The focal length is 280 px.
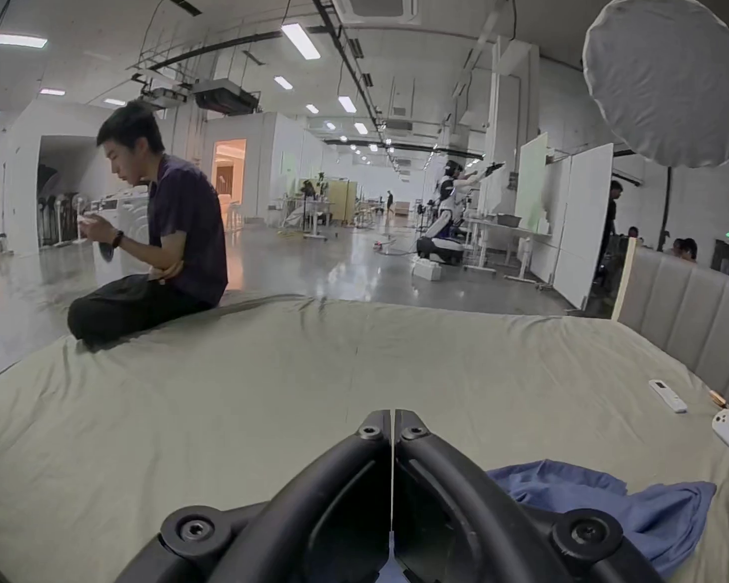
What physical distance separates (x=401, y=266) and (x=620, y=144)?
7.786 m

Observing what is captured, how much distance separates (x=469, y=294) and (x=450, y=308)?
0.533 meters

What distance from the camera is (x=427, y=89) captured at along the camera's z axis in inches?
243.95

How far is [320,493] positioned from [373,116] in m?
8.106

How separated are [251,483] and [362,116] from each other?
807.1 centimetres

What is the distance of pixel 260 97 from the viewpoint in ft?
19.732

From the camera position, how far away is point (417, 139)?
22.295 ft

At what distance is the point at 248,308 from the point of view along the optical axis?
0.872m

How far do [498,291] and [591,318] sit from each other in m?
2.118

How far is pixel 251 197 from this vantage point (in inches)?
256.02

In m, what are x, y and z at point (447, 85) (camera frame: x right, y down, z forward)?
(2.004, -5.310, 5.831)

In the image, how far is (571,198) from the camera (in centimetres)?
263.1

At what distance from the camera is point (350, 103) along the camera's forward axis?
6.289 meters

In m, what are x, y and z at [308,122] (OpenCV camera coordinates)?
(-1.616, -4.602, 6.834)

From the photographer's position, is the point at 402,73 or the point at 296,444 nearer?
the point at 296,444

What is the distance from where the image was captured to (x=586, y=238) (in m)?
2.281

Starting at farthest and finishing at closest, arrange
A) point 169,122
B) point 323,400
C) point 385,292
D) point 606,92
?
point 169,122 → point 385,292 → point 606,92 → point 323,400

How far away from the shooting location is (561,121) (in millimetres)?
5036

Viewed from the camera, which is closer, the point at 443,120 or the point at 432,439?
the point at 432,439

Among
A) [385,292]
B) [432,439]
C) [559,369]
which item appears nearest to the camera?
[432,439]

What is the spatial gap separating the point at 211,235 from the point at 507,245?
17.081 feet

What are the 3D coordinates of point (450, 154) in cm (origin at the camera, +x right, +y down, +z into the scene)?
(212.9, -351.0, 646.7)

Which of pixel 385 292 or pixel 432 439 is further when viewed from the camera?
pixel 385 292
